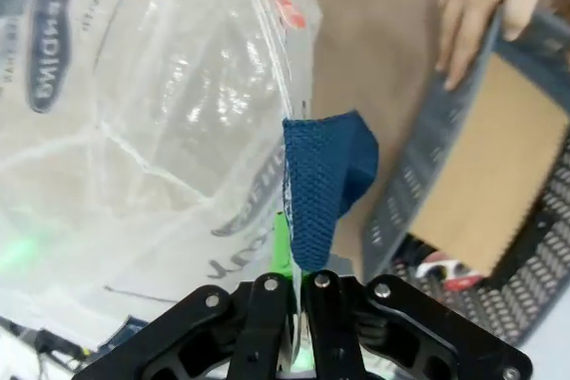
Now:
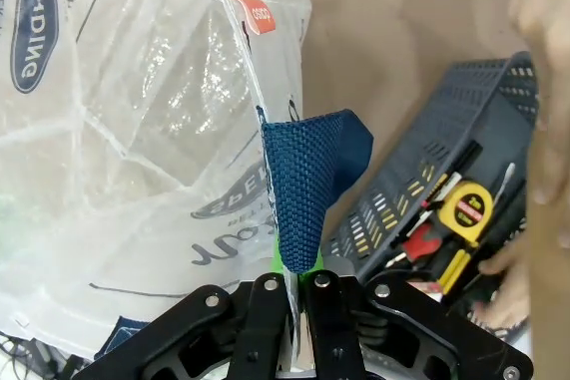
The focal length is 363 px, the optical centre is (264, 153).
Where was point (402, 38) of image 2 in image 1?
[403, 18]
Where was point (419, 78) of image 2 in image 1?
[426, 54]
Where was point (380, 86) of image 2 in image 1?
[390, 68]
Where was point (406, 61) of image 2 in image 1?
[411, 39]
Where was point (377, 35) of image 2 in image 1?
[378, 19]
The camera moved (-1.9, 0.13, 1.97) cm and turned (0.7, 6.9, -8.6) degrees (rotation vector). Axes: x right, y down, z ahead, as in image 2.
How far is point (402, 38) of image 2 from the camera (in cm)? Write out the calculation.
Match in image 1: (403, 18)
Lens distortion: too large to triangulate
Depth ≈ 34.0 cm
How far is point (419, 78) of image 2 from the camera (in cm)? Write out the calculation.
Match in image 1: (426, 54)
Lens distortion: too large to triangulate
Depth ≈ 34.8 cm
